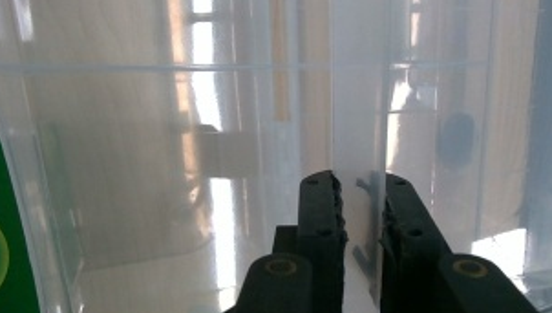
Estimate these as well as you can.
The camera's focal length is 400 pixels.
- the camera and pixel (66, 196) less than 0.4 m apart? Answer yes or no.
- Yes.
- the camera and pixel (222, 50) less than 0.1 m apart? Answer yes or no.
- No.
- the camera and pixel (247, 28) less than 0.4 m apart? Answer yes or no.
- Yes.
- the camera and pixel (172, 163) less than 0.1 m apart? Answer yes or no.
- No.
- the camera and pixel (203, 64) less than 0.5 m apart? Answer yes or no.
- Yes.
